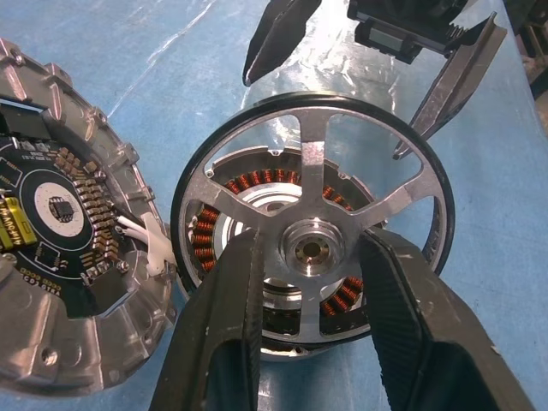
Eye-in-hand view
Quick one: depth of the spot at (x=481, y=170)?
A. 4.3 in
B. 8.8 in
B
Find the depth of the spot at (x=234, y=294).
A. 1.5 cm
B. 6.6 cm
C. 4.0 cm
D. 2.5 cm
B
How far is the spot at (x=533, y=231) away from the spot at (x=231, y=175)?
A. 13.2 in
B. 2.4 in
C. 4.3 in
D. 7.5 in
D
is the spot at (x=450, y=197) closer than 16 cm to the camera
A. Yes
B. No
A
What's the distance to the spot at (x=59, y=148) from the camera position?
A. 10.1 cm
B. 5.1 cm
A
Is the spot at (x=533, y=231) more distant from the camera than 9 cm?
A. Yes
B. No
A
